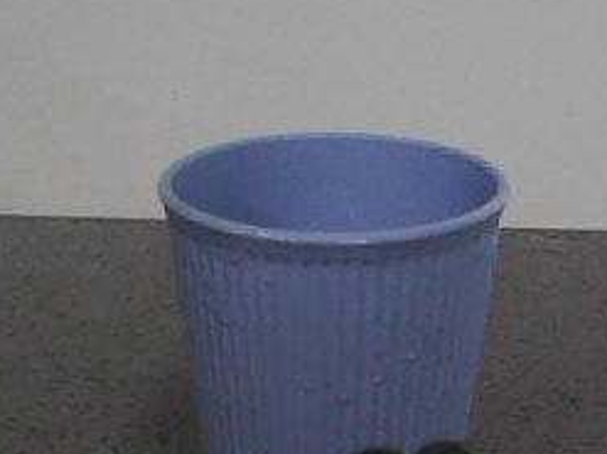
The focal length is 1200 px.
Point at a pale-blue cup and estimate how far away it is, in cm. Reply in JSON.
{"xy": [330, 339], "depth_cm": 24.6}
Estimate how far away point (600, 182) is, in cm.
56.3
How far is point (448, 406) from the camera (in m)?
0.27
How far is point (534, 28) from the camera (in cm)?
54.0
